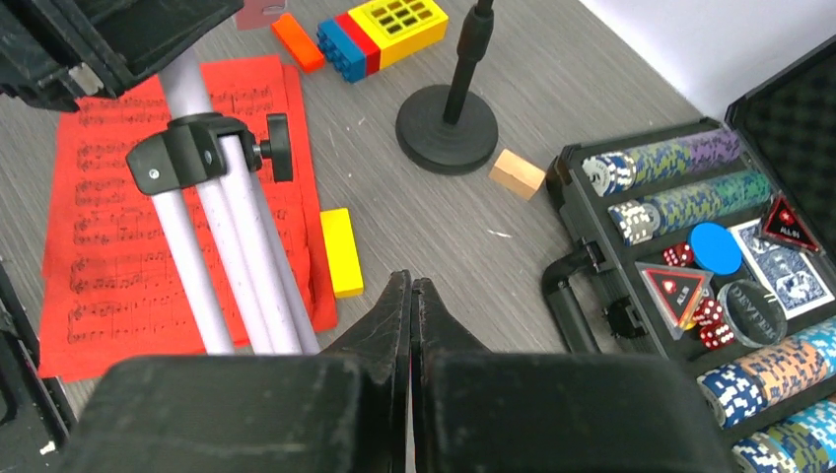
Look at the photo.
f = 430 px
**Question:** If this photo were flipped top to bottom, would the wooden cube located at (518, 173) appear to the right or left of the yellow block located at (340, 251)?
**Answer:** Right.

**Question:** Tracing a straight line with your finger from the wooden cube located at (518, 173) toward the yellow block located at (340, 251), do you move right or left?
**Answer:** Left.

**Question:** In a coordinate system for this image where y increases upward, would the wooden cube located at (518, 173) get a lower y value than the yellow block located at (340, 251)?
**Answer:** No.

